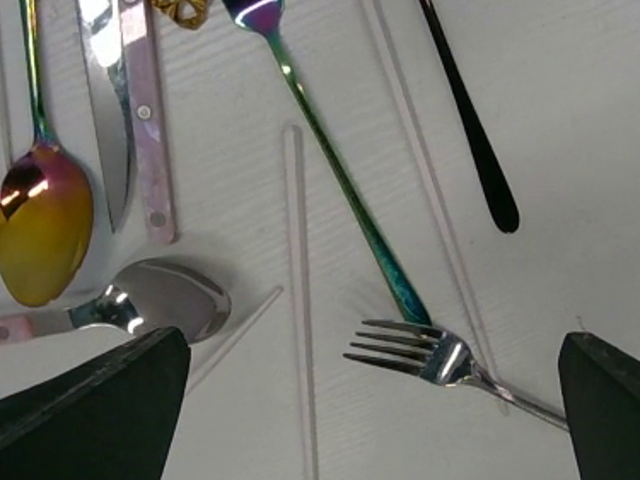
Distance from camera: which is greater, the pink-handled table knife near [144, 77] or the spot at [14, 402]? The pink-handled table knife near [144, 77].
Distance, the pink-handled table knife near [144, 77] to the silver fork near [429, 351]? It's about 17.4 cm.
From this vantage point, how far off is the silver fork near [429, 351]? I'd estimate 31.1 cm.
What is the distance between the camera and the spot at [446, 439]? The camera is 32.4 cm from the spot at [446, 439].
Say the depth of the spot at [374, 84]. It's roughly 28.7 cm from the lens.
